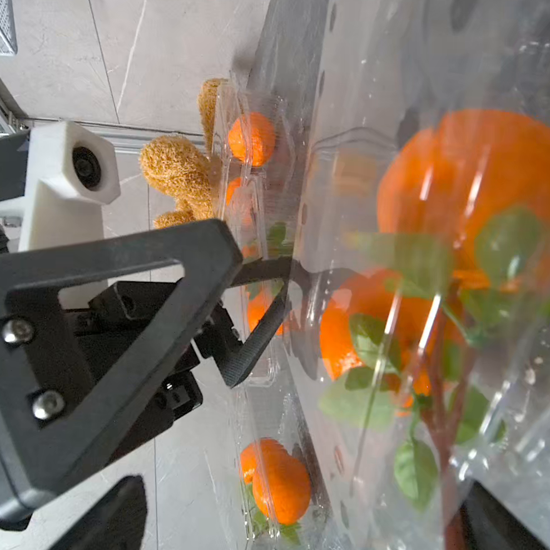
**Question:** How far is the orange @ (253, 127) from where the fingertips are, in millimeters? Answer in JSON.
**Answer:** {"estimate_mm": 394}

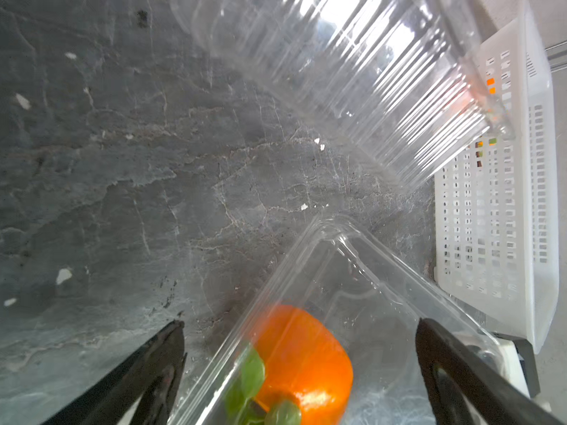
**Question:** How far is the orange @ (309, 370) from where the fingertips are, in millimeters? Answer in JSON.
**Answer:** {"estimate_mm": 41}

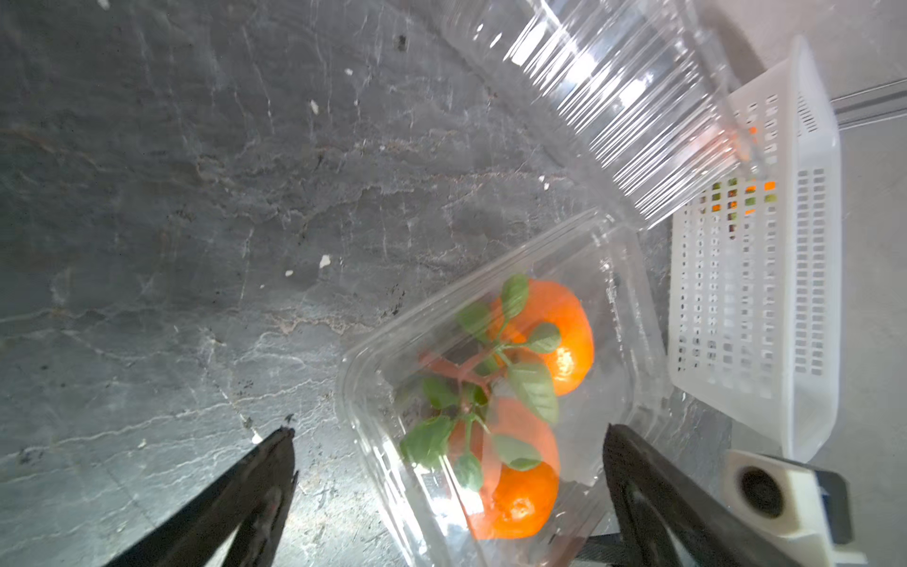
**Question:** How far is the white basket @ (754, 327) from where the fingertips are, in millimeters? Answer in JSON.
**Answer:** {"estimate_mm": 320}

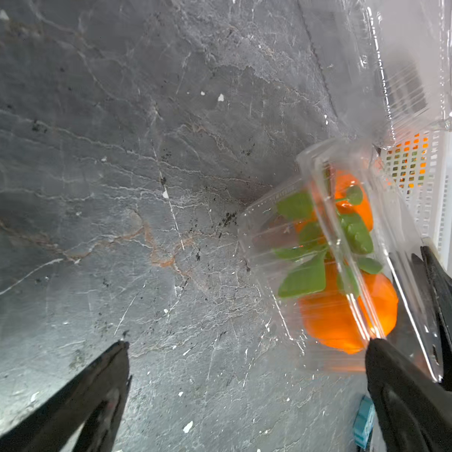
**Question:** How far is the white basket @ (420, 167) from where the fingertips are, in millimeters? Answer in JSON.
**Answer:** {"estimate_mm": 429}

